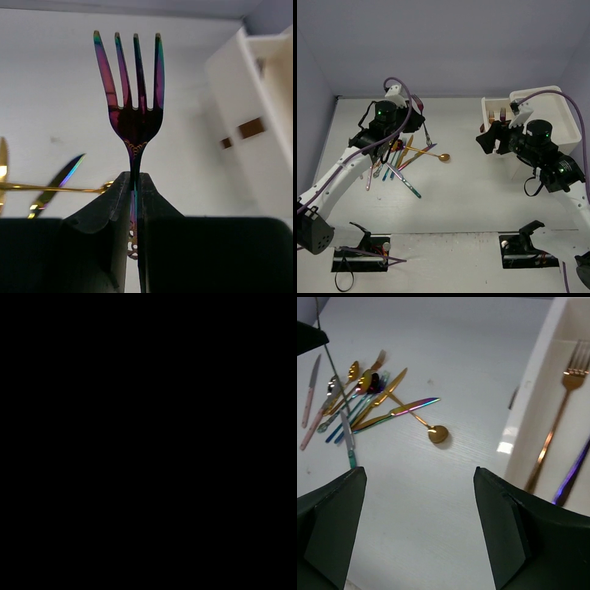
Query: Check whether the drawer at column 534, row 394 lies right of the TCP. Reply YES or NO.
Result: YES
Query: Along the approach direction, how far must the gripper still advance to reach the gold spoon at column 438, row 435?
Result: Approximately 0.242 meters.
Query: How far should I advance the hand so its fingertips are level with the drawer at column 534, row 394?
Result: Roughly 0.123 meters ahead of the tips.
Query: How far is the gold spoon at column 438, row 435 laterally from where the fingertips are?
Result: Probably 0.038 meters to the right.
